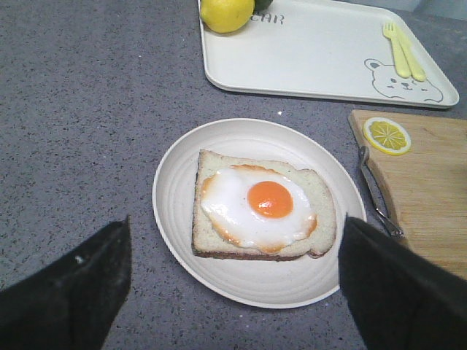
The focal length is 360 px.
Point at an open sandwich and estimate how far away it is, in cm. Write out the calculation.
Location: (263, 208)
Edge pixels: (194, 202), (335, 213)
Apparent span = sqrt((335 - 194)^2 + (213 - 202)^2) = 141 px
Actual span ≈ 13.2 cm
Depth = focal length * actual span / apparent span = 360 * 13.2 / 141 = 33.7 cm
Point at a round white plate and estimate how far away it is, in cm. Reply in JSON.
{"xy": [176, 197], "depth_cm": 32.8}
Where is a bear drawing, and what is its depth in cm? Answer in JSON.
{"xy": [403, 81], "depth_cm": 53.8}
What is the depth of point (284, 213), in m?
0.318
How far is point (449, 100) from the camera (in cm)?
52.2
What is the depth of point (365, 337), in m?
0.092
